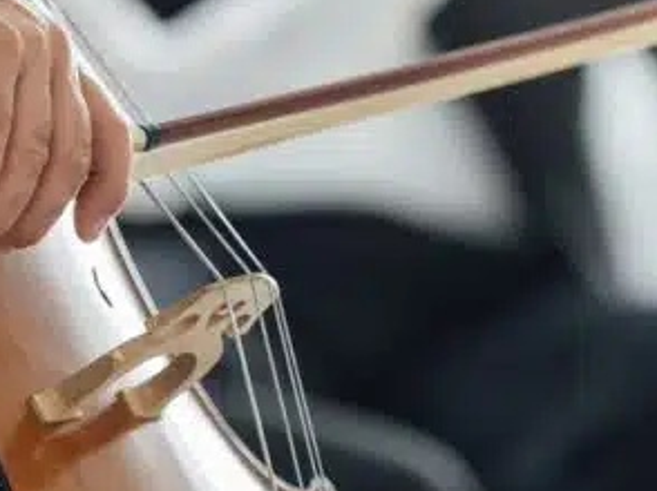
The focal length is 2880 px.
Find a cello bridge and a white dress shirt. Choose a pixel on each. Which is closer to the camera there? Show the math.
Cello bridge: pixel (168, 342), depth ≈ 131.2 cm
White dress shirt: pixel (291, 10), depth ≈ 249.5 cm
Comparison: 131.2 < 249.5
Closer: cello bridge
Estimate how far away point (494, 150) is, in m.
2.526
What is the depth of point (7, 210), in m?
1.236
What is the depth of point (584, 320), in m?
2.523
